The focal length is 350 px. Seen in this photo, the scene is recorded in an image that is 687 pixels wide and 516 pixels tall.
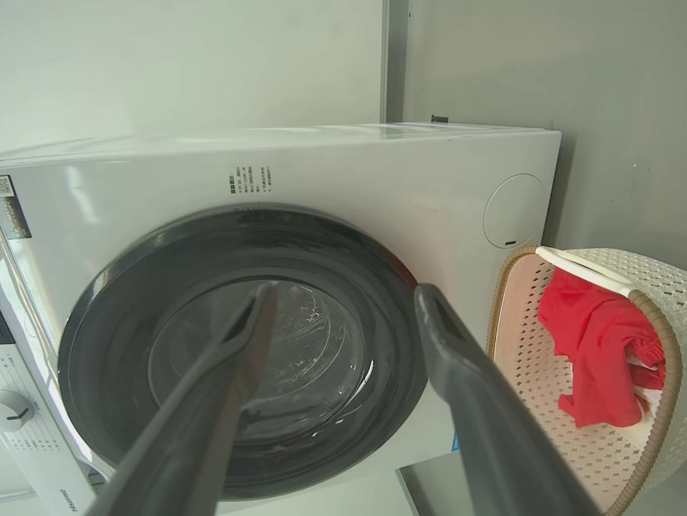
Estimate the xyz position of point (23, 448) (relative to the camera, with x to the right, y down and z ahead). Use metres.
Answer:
(-0.478, 0.282, 0.503)

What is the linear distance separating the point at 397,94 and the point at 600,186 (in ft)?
2.356

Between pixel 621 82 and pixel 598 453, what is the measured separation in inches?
18.94

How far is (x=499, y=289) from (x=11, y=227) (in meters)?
0.576

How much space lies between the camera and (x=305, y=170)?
0.428 metres

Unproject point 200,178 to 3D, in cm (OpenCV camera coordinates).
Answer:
(-15.7, -8.7, 40.4)

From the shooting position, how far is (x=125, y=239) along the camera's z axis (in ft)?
1.325

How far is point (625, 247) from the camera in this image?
0.436 metres

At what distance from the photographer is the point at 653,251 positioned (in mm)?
400

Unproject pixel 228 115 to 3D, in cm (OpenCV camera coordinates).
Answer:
(-29.7, -36.9, 95.4)

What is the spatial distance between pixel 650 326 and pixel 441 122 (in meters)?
0.675

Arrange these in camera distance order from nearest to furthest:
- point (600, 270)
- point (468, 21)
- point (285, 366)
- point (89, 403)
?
point (600, 270) → point (89, 403) → point (285, 366) → point (468, 21)

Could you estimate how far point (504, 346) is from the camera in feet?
1.627

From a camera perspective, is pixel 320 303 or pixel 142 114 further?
pixel 142 114

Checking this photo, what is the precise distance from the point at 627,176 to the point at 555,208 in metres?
0.121

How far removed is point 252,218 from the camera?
40.2cm

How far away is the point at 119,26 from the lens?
83.4cm

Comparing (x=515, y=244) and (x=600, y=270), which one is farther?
(x=515, y=244)

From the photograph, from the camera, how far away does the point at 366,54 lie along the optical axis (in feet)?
3.176

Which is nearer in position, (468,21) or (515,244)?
(515,244)

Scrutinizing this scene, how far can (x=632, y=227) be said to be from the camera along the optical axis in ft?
1.395

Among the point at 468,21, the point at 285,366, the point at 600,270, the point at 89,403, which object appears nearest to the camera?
the point at 600,270

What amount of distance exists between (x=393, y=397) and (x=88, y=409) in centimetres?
41.4
